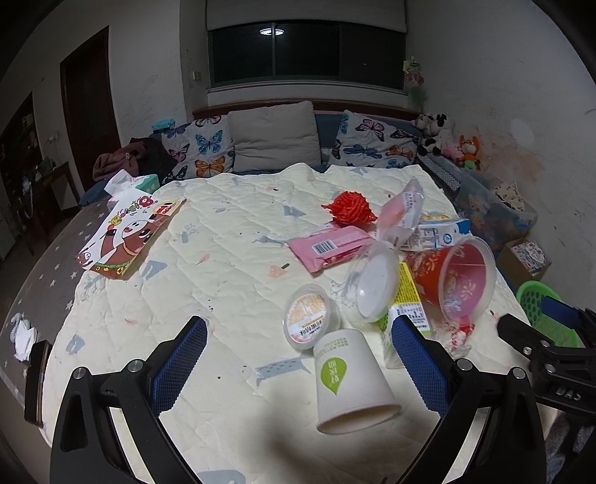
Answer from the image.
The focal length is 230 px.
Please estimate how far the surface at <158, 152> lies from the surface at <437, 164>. 1.97 meters.
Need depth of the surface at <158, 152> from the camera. 1.36 meters.
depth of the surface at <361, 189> 0.51 meters.
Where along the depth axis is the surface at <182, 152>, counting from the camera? 1.38 meters.
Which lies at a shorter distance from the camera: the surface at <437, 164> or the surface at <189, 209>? The surface at <189, 209>.
